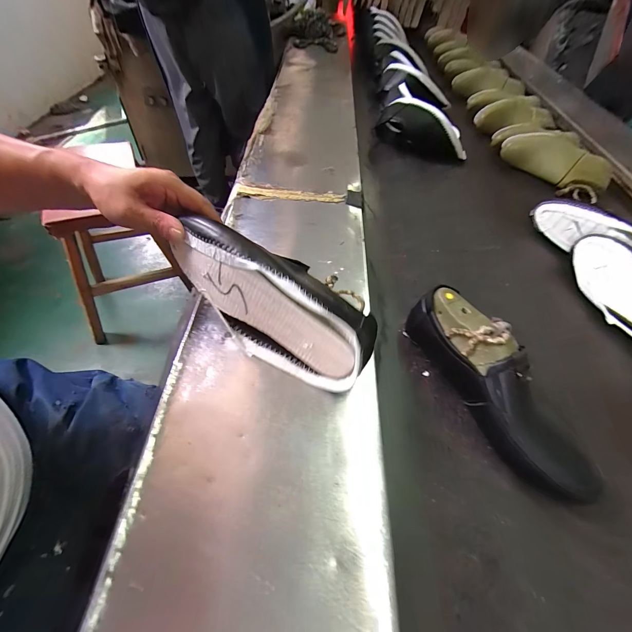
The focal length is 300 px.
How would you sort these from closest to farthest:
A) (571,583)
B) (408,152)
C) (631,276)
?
1. (571,583)
2. (631,276)
3. (408,152)

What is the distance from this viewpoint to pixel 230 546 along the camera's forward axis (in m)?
0.246

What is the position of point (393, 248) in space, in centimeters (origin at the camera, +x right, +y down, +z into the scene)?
(13.6, -11.9, 52.5)

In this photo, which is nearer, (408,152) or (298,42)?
(408,152)

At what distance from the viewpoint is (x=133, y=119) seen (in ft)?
5.163

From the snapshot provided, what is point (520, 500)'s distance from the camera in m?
0.313

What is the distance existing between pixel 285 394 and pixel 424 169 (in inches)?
25.73

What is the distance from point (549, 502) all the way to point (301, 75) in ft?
3.894

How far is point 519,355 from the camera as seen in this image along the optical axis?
0.311 metres

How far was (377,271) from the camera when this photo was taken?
0.498 meters

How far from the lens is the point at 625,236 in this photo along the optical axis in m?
0.496

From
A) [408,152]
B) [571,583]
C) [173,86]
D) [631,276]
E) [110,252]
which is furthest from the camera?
[110,252]

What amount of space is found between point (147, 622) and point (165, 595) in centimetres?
1.6

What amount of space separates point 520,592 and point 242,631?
0.249m

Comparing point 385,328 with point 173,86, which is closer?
point 385,328

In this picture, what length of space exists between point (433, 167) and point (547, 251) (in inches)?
12.46

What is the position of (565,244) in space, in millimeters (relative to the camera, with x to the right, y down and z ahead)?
(459, -131, 549)

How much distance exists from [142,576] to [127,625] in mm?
26

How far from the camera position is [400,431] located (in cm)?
35.5

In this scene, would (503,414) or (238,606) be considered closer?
(238,606)

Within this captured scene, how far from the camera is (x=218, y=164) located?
1.397m

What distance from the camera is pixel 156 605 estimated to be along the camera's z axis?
0.222m

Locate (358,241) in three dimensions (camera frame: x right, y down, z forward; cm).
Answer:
(6.7, -11.8, 47.1)
